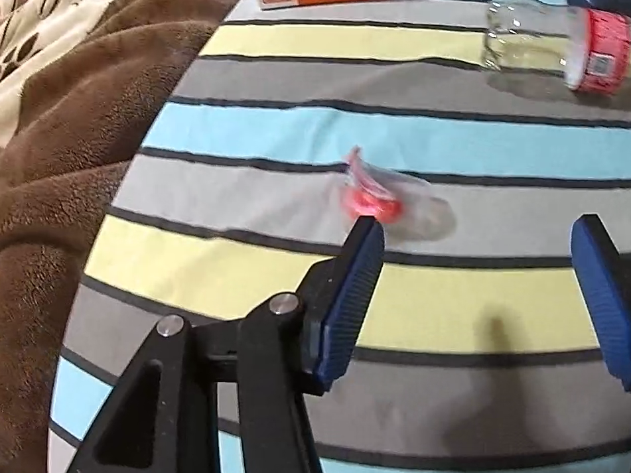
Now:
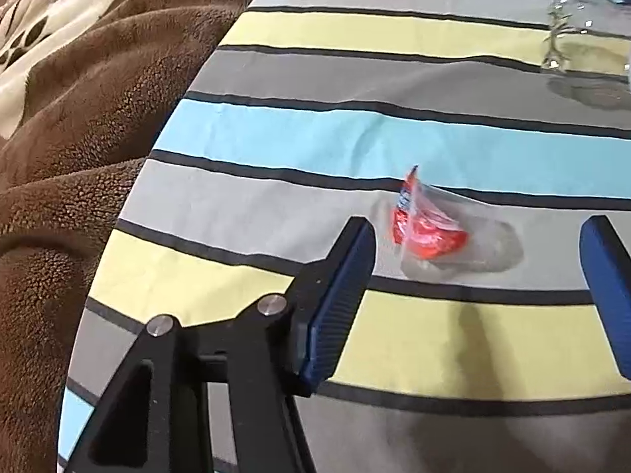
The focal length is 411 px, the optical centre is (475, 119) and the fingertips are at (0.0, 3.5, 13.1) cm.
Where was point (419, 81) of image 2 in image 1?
[372, 81]
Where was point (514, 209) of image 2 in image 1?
[449, 187]
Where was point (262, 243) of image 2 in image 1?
[234, 220]
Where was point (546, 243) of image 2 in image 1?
[478, 216]
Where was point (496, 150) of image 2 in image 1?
[436, 137]
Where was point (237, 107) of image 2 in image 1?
[215, 108]
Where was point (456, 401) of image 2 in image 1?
[408, 352]
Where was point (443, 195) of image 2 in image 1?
[387, 176]
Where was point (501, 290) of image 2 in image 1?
[437, 256]
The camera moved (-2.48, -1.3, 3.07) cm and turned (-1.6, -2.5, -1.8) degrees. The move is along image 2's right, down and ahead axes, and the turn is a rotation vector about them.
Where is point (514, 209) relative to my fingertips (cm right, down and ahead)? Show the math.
Match in image 1: (449, 187)
Lens distortion: small
Without the rotation = (449, 187) rotated by (1.6, 2.5, 1.8) degrees = (465, 175)
Shift in x = 465 - 514 = -49 px
Pixels from centre = 465 - 475 = -10 px
Depth = (focal length * move right - pixels from centre * move ahead) / shift = (411 * (-2.48) - (-10) * 3.07) / (-49) = (-1019.28 - (-30.7)) / (-49) = -988.58 / (-49) = 20.2 cm
Right of the camera = (x - centre x) * depth / focal length = (514 - 475) * 20.2 / 411 = 1.9 cm
Down from the camera = (y - centre y) * depth / focal length = (209 - 119) * 20.2 / 411 = 4.4 cm
From the fingertips = (right, down, depth) - fingertips = (1.9, 4.4, 20.2) - (0.0, 3.5, 13.1) = (1.9, 0.9, 7.1) cm
Would the fingertips close on that exact spot? no
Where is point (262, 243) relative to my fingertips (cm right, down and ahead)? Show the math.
Match in image 1: (234, 220)
Lens distortion: large, but it mostly cancels out here
Without the rotation = (234, 220) rotated by (1.6, 2.5, 1.8) degrees = (256, 199)
Shift in y = 199 - 243 = -44 px
Pixels from centre = 199 - 119 = 80 px
Depth = (focal length * move down - pixels from centre * move ahead) / shift = (411 * (-1.3) - 80 * 3.07) / (-44) = (-534.3 - 245.6) / (-44) = -779.9 / (-44) = 17.7 cm
Right of the camera: about -10.6 cm
Down from the camera: about 6.1 cm
From the fingertips = (right, down, depth) - fingertips = (-10.6, 6.1, 17.7) - (0.0, 3.5, 13.1) = (-10.6, 2.6, 4.6) cm
Would the fingertips close on that exact spot? no
